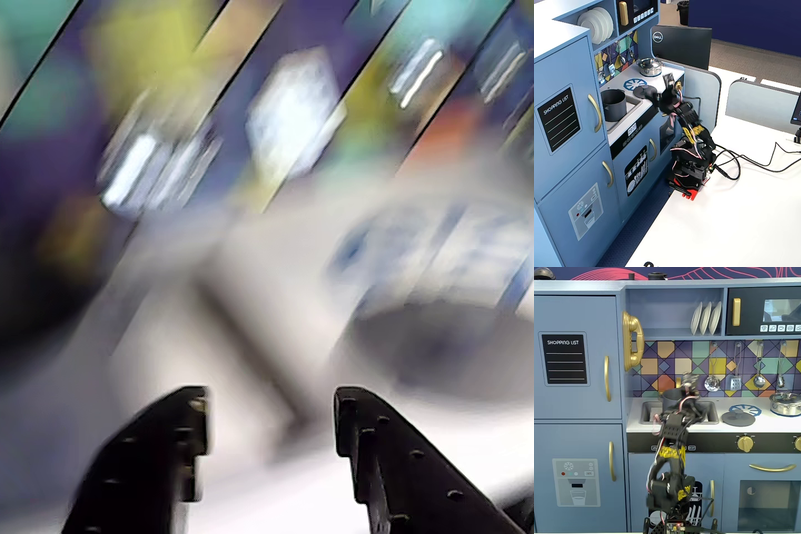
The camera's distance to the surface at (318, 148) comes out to 42.1 centimeters.
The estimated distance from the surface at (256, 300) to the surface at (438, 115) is 19.6 centimeters.
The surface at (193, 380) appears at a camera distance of 27.8 centimeters.
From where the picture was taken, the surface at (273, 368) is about 27.9 centimeters away.
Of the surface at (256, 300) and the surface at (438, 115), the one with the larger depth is the surface at (438, 115).
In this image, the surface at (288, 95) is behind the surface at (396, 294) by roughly 8.5 centimeters.
